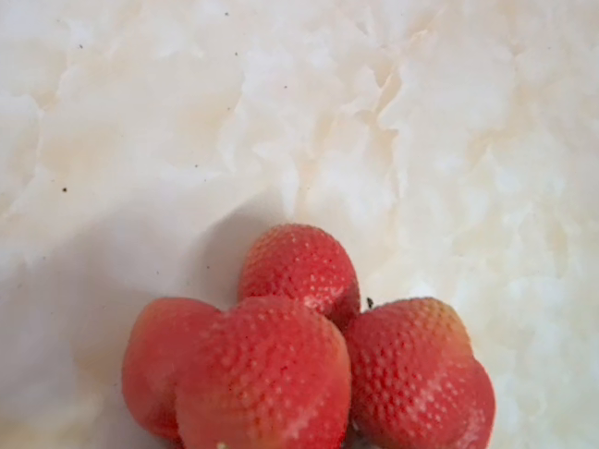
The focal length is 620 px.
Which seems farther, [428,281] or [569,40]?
[569,40]

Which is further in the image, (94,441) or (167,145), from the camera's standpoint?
(167,145)

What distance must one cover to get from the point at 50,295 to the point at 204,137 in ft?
0.224

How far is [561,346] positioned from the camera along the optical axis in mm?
275

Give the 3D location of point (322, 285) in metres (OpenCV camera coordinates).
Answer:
(0.005, 0.015, 0.178)

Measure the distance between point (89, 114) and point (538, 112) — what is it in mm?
205

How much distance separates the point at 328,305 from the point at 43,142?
0.310 feet

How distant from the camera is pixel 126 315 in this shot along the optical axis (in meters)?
0.182

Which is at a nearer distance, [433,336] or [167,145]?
[433,336]

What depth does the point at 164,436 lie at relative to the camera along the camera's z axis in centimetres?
16.7

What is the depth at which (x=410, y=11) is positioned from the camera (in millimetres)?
262

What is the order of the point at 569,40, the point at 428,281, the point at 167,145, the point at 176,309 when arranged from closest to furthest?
the point at 176,309 < the point at 167,145 < the point at 428,281 < the point at 569,40

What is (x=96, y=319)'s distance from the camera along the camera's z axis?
0.583ft

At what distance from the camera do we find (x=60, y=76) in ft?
0.597

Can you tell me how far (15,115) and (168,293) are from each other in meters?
0.067

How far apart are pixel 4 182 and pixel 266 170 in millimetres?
85

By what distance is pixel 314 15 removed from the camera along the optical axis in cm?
23.5

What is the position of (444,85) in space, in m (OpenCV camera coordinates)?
(0.059, -0.056, 0.264)

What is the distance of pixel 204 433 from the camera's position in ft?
0.411

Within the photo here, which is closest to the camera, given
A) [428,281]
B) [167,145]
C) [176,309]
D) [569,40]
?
[176,309]

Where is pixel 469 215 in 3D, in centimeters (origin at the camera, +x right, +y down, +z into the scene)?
(6.7, -0.4, 26.0)

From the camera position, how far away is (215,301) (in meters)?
0.198

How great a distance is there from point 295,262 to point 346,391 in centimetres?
4.4
